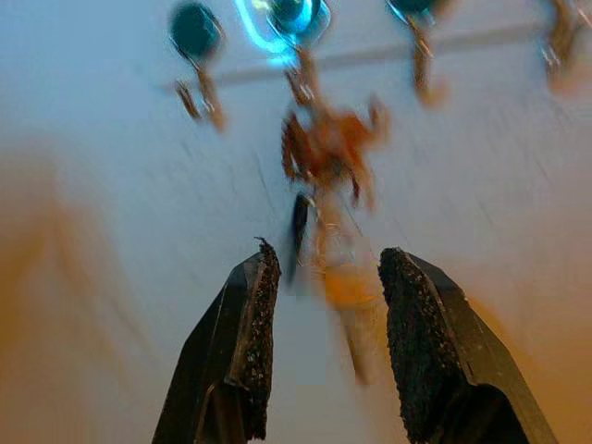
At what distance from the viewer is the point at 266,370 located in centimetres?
7.9

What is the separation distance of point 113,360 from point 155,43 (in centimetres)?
16.4

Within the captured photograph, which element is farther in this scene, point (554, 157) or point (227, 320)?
point (554, 157)

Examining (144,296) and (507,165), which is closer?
(507,165)

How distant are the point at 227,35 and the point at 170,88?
0.113 feet

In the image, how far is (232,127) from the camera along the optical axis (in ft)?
0.518

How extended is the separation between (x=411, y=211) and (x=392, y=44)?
0.198 feet

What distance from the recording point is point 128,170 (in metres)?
0.179

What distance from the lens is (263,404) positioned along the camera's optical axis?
0.075 metres

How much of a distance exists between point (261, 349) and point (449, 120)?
104 mm

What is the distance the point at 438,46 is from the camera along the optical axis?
0.423ft

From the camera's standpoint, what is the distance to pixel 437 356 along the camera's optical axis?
7.2 centimetres

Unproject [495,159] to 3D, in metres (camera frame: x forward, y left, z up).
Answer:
(0.132, -0.070, 0.021)

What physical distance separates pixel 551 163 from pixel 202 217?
0.140 m

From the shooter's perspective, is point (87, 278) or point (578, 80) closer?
point (578, 80)

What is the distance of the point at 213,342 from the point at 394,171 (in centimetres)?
9.6

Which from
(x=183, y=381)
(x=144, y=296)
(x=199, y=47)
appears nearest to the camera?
(x=183, y=381)

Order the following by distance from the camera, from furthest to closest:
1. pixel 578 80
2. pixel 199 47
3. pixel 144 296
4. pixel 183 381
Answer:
pixel 144 296 > pixel 199 47 > pixel 578 80 > pixel 183 381

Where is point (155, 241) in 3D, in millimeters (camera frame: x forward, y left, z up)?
(183, 69, -12)

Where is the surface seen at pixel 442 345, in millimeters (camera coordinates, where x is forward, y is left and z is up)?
(72, -28, -25)

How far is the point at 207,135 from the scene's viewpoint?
0.534ft

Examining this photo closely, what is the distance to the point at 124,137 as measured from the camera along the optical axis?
0.175 meters

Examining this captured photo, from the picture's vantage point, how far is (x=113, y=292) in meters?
0.194
